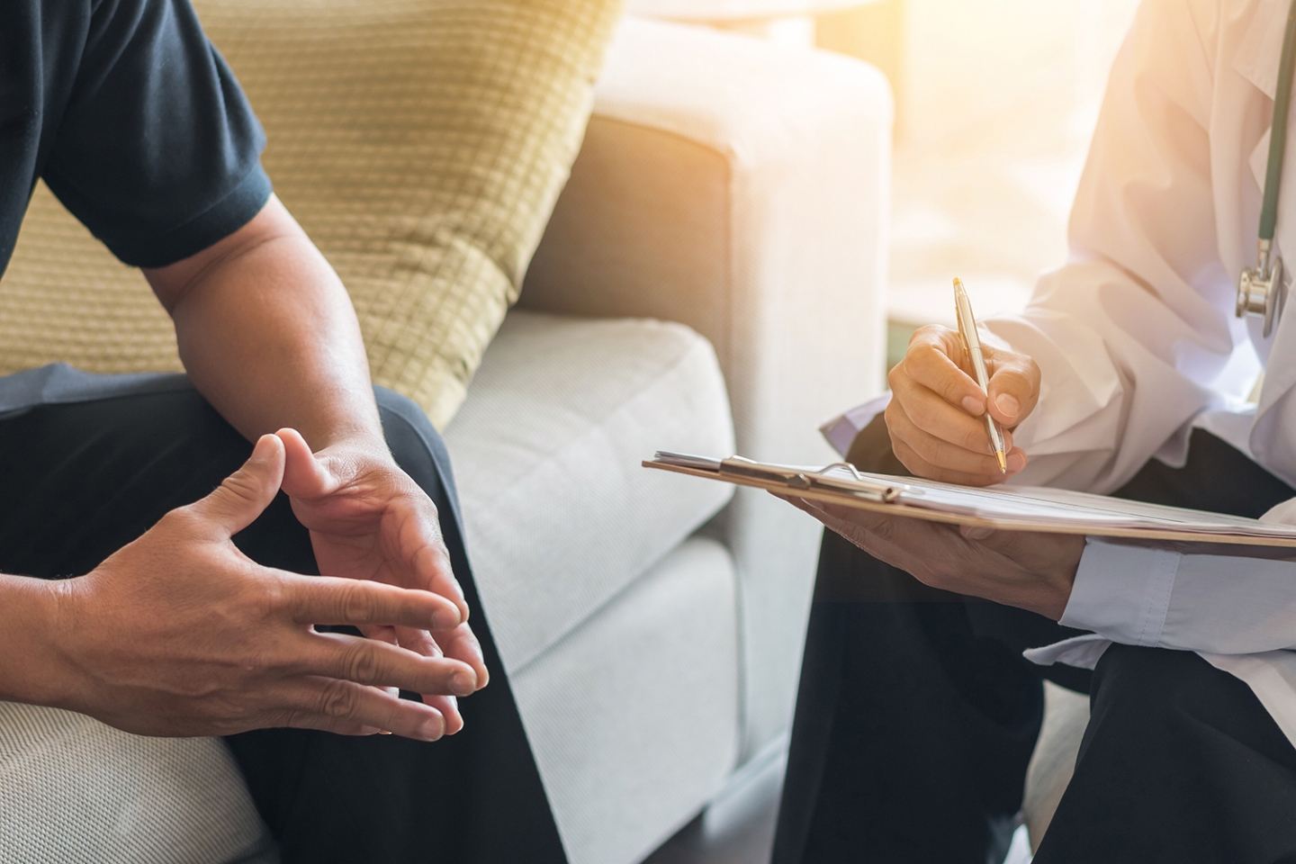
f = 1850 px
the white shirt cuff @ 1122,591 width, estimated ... 7 cm.
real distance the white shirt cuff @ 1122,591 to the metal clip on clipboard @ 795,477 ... 25 cm.
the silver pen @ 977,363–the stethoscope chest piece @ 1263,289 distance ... 22 cm.
